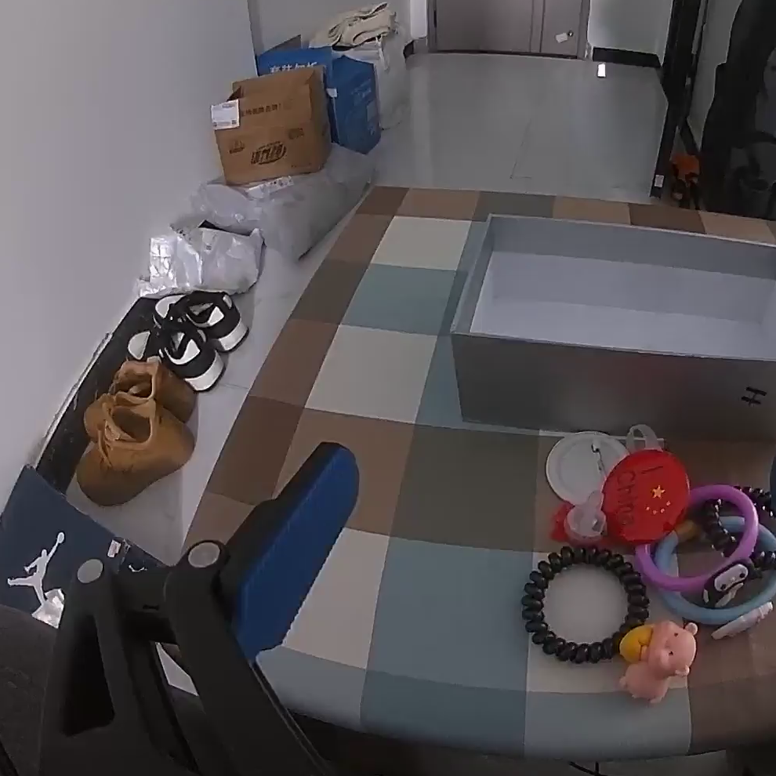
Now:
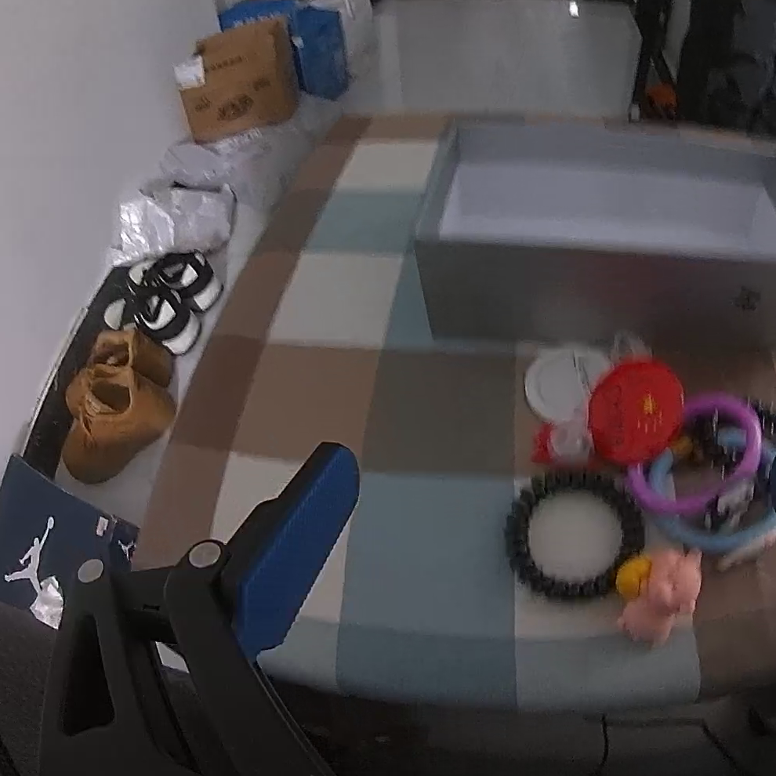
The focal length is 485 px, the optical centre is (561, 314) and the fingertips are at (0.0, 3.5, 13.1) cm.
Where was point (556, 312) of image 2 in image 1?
[578, 402]
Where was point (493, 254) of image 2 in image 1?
[524, 352]
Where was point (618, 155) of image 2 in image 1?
[641, 248]
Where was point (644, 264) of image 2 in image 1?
[661, 366]
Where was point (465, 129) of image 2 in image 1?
[498, 219]
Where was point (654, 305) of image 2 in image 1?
[667, 398]
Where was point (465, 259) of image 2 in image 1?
[495, 351]
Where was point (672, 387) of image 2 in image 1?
[679, 475]
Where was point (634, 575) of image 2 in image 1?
[636, 642]
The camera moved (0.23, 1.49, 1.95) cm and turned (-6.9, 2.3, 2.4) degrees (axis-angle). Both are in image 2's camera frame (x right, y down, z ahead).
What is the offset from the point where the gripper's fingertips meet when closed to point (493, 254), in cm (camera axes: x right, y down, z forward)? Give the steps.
Match in image 1: (524, 352)
Lens distortion: small
Without the rotation = (524, 352) rotated by (6.9, -2.3, -2.4) degrees = (505, 295)
Parallax in y = 295 - 254 = 41 px
Pixels from centre = 295 - 314 = -19 px
Depth = (focal length × move down - pixels from centre × move ahead) / parallax = (485 × 1.49 - (-19) × 1.95) / 41 = (722.65 - (-37.05)) / 41 = 759.7 / 41 = 18.5 cm
Right of the camera = (x - centre x) × depth / focal length = (493 - 561) × 18.5 / 485 = -2.6 cm
Down from the camera = (y - centre y) × depth / focal length = (254 - 314) × 18.5 / 485 = -2.3 cm
From the fingertips = (right, down, depth) - fingertips = (-2.6, -2.3, 18.5) - (0.0, 3.5, 13.1) = (-2.6, -5.8, 5.4) cm
If I closed now, would that point be between the fingertips? no
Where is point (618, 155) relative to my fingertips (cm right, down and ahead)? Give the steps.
Match in image 1: (641, 248)
Lens distortion: too large to triangulate
Depth ≈ 25.4 cm
Right of the camera ≈ 3.2 cm
Down from the camera ≈ -8.7 cm
From the fingertips = (right, down, depth) - fingertips = (3.2, -8.7, 25.4) - (0.0, 3.5, 13.1) = (3.2, -12.2, 12.3) cm
If I closed now, would that point be between the fingertips? no
